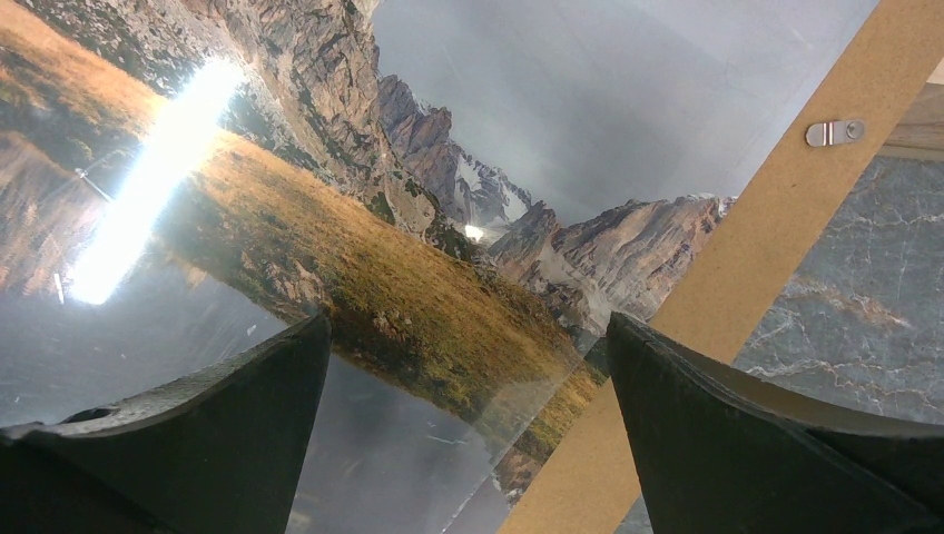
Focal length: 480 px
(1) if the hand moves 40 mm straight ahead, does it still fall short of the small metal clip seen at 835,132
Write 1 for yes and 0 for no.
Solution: 1
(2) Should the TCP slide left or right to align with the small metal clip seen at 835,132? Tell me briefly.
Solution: Right, as far as I can tell.
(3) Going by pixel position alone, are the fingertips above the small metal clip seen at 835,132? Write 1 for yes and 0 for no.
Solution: 0.
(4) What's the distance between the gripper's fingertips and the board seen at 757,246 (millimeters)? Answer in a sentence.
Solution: Distance is 108 mm.
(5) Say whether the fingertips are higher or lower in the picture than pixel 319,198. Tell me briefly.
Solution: The fingertips are lower in the picture.
